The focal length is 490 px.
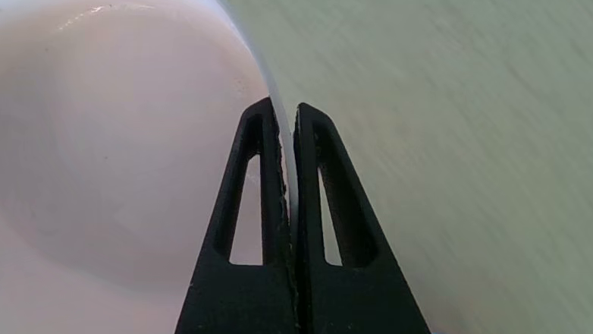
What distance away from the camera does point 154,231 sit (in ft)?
0.683

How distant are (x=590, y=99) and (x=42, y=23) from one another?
27.3cm

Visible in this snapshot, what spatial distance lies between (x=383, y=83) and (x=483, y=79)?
0.053 meters

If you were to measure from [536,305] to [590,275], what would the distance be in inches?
1.36

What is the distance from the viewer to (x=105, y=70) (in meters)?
0.193

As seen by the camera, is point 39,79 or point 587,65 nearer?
point 39,79

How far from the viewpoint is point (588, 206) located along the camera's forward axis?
289mm

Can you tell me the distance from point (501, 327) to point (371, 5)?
18.8 centimetres

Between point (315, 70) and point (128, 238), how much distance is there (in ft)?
0.392

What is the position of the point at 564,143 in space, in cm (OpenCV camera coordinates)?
(14.0, -1.3, 27.9)

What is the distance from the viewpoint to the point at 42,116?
19.6 centimetres

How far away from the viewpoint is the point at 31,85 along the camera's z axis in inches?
7.58

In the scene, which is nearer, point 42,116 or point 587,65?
point 42,116

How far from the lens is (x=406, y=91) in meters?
0.256

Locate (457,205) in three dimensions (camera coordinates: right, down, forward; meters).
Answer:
(0.083, 0.020, 0.272)

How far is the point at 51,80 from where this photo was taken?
193mm

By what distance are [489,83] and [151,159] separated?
0.176 metres

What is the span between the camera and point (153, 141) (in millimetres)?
201

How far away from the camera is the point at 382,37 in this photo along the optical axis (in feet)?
0.815

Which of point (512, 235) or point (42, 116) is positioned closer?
point (42, 116)

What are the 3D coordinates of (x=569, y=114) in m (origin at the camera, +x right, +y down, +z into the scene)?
(0.142, -0.028, 0.277)
